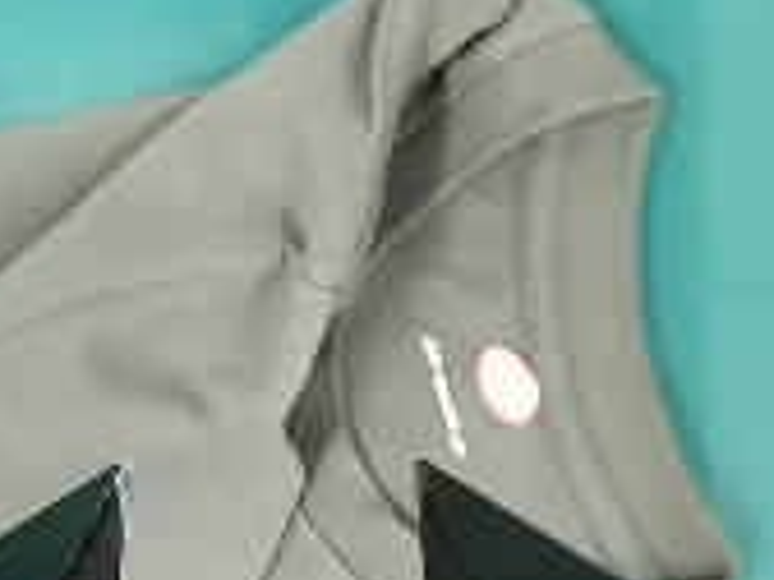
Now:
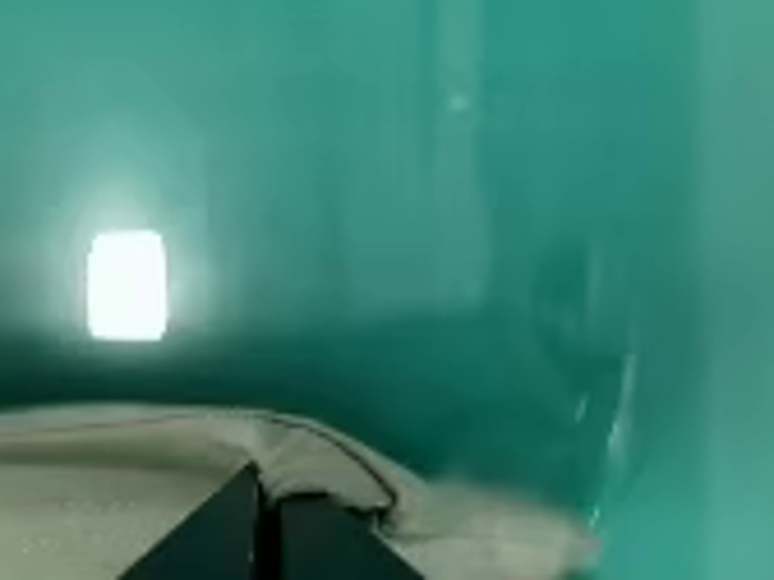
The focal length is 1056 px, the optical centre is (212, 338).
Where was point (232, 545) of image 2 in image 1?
on the gripper
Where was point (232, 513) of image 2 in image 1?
on the gripper
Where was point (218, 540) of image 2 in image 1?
on the gripper
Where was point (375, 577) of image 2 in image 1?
on the gripper
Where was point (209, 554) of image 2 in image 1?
on the gripper
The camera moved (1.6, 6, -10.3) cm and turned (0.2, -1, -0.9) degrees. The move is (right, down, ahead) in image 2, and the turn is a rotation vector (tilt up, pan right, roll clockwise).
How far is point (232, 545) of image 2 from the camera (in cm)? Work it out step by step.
Same point in image 1: it moves with the camera, so can't triangulate
Depth ~ 13.4 cm
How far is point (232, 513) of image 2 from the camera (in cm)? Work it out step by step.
Same point in image 1: it moves with the camera, so can't triangulate
Depth ~ 14.6 cm
